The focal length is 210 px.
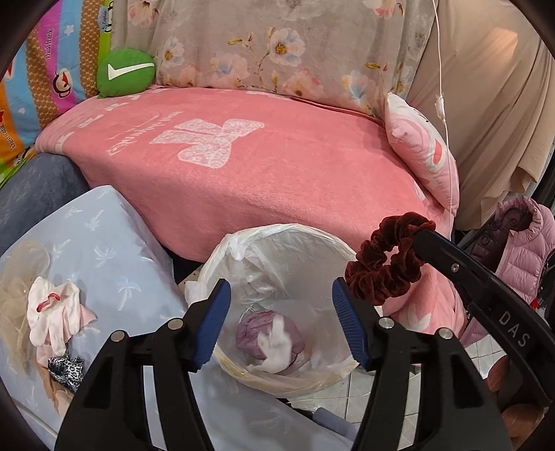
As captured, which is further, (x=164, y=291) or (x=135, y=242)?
(x=135, y=242)

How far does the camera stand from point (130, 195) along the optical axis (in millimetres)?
401

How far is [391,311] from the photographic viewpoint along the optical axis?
43.4cm

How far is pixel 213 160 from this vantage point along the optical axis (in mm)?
382

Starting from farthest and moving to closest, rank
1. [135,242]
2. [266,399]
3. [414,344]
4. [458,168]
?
[458,168] → [135,242] → [266,399] → [414,344]

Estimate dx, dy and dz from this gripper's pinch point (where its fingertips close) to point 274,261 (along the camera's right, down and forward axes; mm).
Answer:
(-14, 27, 246)

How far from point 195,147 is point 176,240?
21.0cm

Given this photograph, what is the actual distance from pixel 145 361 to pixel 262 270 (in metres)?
0.317

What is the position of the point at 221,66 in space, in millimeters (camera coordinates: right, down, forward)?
(-277, -725, 736)

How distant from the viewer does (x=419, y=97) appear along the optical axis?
0.602 m

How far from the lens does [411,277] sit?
12.6 cm

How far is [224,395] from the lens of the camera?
0.167 m

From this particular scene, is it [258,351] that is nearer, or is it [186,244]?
[258,351]

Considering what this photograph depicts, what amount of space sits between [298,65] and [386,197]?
66.5 cm

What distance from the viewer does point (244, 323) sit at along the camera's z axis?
0.401 metres

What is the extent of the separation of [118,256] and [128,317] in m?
0.103

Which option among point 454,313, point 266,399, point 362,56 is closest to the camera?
point 266,399

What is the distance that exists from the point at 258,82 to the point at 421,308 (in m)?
0.999

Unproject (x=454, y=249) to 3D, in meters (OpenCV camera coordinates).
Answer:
(0.104, 0.014, 0.097)

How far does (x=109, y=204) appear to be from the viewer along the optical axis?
12.37 inches

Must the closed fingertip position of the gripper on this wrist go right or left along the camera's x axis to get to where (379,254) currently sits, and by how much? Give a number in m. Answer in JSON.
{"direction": "right", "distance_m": 0.076}

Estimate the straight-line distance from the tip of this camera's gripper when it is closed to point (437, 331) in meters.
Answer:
0.094

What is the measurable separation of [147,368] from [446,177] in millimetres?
802

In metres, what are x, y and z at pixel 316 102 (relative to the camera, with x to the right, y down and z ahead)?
(0.146, -0.534, 0.796)

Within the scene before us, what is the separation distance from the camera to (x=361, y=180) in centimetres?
43.4

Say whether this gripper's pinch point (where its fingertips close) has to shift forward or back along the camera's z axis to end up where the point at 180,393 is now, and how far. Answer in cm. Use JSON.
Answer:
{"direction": "back", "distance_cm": 8.7}

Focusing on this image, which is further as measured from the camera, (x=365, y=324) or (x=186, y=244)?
(x=186, y=244)
